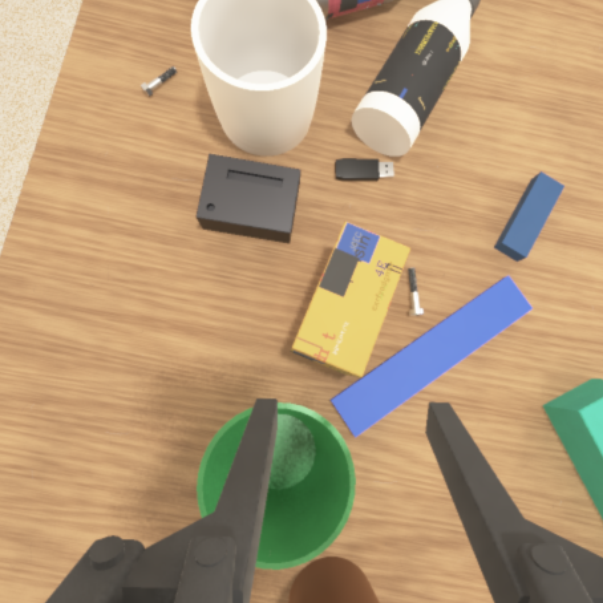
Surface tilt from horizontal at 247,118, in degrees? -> 89 deg
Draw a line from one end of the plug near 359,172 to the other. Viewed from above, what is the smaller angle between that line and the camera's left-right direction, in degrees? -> 1 deg
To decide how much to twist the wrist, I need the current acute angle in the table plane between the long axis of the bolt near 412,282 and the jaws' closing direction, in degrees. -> 84 deg
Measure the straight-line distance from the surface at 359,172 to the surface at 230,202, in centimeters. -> 10.7 cm
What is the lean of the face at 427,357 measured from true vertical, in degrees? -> 90 deg
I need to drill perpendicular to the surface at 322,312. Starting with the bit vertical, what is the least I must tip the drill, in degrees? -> 0 deg
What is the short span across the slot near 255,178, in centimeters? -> 0.7 cm
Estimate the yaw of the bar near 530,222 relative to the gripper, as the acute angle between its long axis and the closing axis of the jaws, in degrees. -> 60 deg
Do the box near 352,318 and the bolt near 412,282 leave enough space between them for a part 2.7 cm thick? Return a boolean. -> false
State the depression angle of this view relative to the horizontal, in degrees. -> 81 deg
